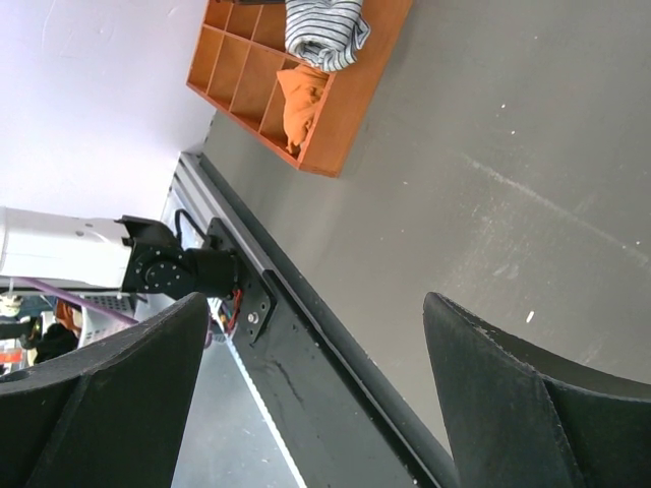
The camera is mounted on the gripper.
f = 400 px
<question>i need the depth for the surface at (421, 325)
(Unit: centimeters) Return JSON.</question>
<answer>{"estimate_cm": 31.3}</answer>
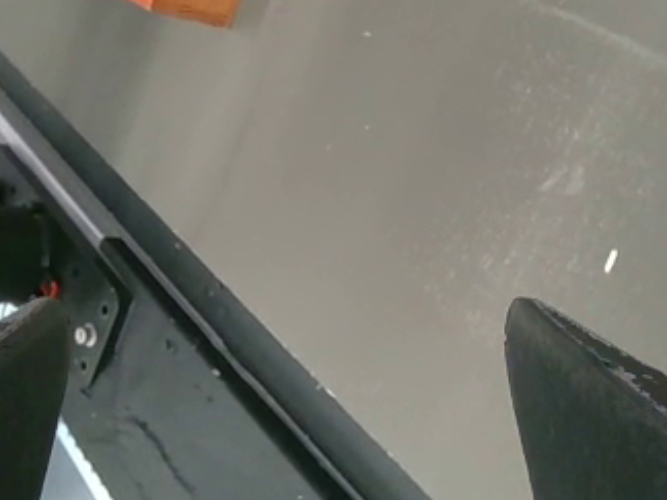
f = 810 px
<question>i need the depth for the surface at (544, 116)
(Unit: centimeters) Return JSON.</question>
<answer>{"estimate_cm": 28.5}</answer>
